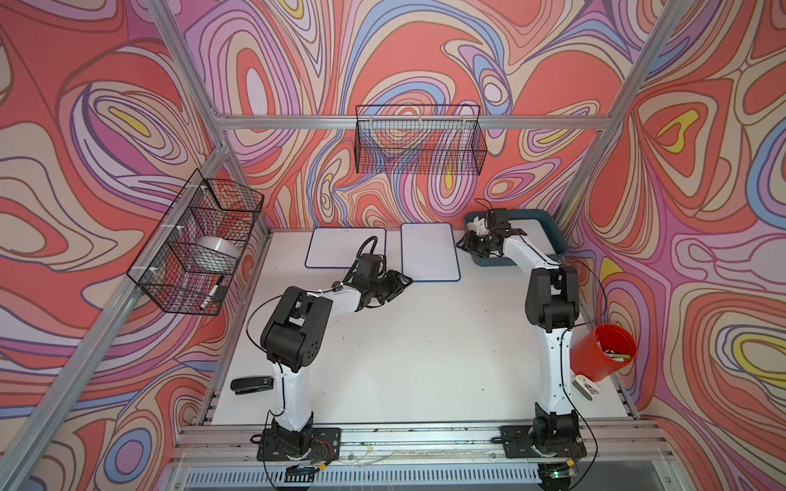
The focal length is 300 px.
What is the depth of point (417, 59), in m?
0.812
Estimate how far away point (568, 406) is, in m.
0.654
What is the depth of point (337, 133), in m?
0.966
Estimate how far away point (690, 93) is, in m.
0.677
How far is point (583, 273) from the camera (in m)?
1.075
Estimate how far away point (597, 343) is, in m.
0.816
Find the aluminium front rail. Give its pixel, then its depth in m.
(425, 447), 0.755 m
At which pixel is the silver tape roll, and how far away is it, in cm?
(210, 255), 70.9 cm
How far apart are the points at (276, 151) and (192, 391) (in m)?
0.761
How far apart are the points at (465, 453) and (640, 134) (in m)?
0.961
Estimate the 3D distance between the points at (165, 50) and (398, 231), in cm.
86.1
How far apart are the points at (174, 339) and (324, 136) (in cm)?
71.6
